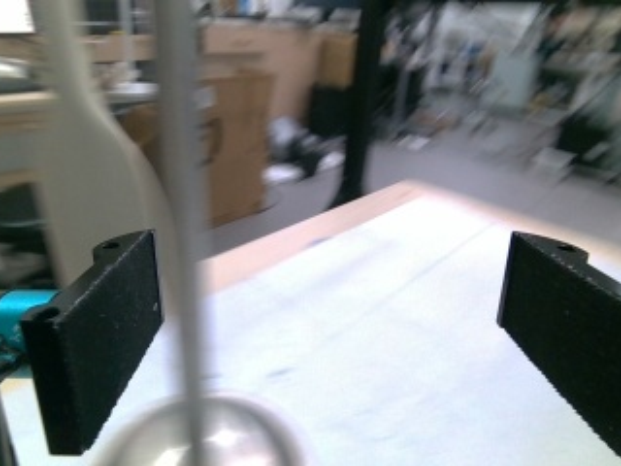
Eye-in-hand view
Judging from the image, how far is the spot at 259,210 from the pale strip at 88,164? In meters, please. about 2.01 meters
How far is the spot at 441,94 located from the spot at 484,51? In meters, please. about 0.58 meters
how far away is the spot at 259,210 from the camera in this shot
In meters, please. about 2.17 meters
Report the point-to-point distance between the spot at 32,245 and the spot at 251,204. In meters, please. about 1.18 meters
Distance from camera to the spot at 441,94 minus distance to the spot at 32,245: what is it? In meters, please. about 3.63 meters
Quick sanity check: the pale strip at 88,164 more than 0.09 meters out from the camera? (Y/N) Y
Please determine how far apart the spot at 268,99 and the spot at 460,189 are. In meters, please. about 1.40 meters
